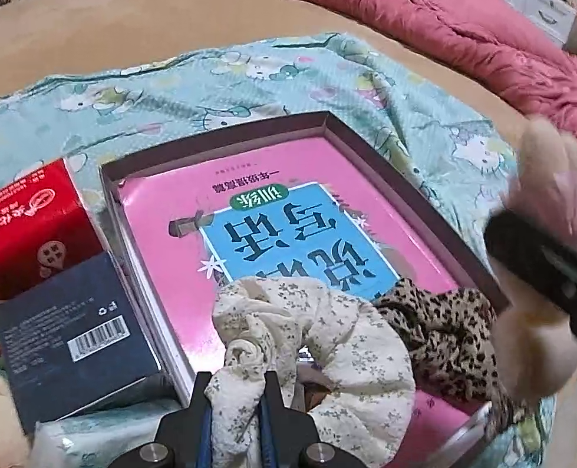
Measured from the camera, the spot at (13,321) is 136 mm away.
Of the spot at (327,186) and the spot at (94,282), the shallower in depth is the spot at (94,282).
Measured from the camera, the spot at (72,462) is 97 mm away.
